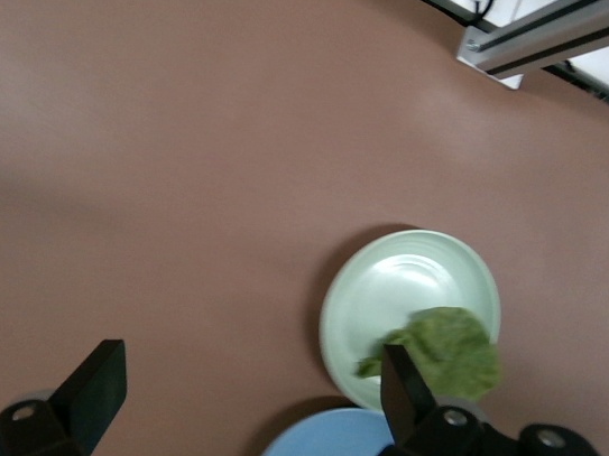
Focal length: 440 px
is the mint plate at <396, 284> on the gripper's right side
Yes.
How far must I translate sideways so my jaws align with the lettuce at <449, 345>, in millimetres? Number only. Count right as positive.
189
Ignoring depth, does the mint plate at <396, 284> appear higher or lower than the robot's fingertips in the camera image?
Higher.
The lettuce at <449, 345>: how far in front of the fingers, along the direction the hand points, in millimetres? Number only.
290
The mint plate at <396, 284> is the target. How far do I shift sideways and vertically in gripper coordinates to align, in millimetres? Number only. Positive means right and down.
[132, 53]
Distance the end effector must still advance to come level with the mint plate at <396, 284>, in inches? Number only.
11.7
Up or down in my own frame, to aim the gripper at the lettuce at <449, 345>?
down
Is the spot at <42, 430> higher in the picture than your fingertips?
No.
